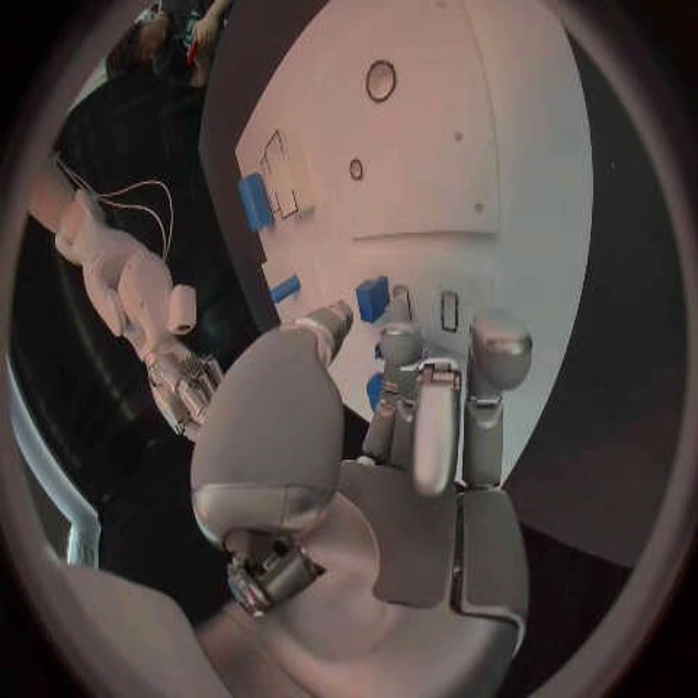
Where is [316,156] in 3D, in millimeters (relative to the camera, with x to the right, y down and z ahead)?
(-31, -129, 132)

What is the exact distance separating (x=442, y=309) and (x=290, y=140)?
0.176 metres

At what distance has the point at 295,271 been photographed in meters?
0.235

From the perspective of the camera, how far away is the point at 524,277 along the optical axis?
80 mm

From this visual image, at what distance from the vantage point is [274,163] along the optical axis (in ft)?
0.521

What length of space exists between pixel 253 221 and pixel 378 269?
0.179 m

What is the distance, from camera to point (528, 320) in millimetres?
91

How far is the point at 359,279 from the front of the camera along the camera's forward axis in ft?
0.548

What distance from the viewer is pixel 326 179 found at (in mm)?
138

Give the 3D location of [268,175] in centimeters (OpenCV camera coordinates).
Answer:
(-9.9, -16.2, 18.1)

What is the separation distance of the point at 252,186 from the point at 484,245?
0.248 meters

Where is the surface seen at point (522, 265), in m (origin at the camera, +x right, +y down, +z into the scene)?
(0.092, -0.036, 0.079)

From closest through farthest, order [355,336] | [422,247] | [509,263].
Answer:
1. [509,263]
2. [422,247]
3. [355,336]

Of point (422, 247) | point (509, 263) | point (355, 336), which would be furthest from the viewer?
point (355, 336)

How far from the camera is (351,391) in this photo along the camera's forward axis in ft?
0.943

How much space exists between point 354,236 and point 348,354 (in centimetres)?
12.6

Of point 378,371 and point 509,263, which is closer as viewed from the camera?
point 509,263

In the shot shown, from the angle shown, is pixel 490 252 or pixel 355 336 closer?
pixel 490 252

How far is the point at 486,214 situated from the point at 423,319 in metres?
0.074

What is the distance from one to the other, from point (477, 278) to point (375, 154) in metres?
0.089

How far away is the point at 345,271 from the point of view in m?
0.175

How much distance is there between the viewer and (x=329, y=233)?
0.165 m

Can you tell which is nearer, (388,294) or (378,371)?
(388,294)
